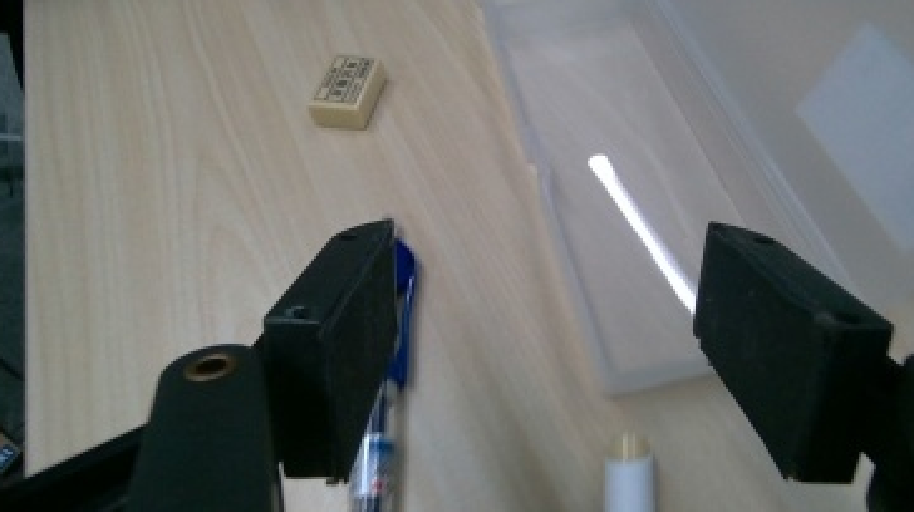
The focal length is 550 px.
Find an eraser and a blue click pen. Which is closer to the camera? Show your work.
Eraser: pixel (352, 84), depth: about 22.7 cm
Blue click pen: pixel (375, 463), depth: about 14.6 cm
Compare the depths: 14.6 < 22.7
Answer: blue click pen
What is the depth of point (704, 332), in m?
0.102
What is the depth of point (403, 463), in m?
0.155
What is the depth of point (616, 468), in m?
0.142
